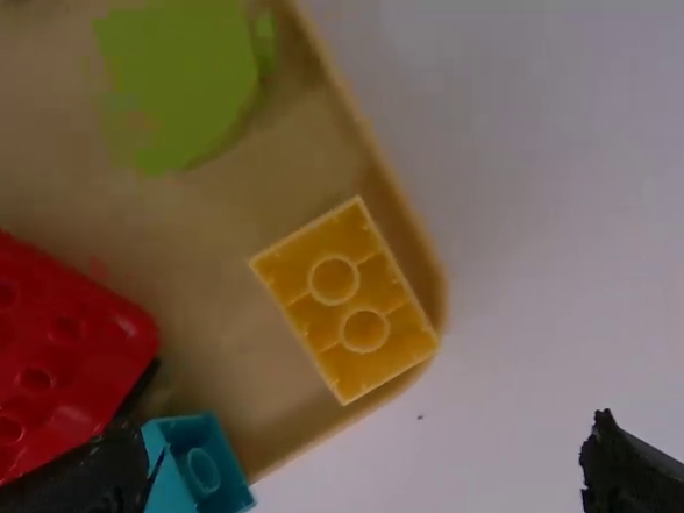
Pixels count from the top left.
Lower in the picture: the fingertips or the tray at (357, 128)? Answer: The fingertips.
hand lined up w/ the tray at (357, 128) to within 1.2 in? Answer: No.
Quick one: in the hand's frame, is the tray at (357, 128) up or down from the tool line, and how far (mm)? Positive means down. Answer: -56
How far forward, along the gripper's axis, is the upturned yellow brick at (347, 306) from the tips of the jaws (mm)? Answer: 38
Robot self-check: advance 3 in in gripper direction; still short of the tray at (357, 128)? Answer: No.
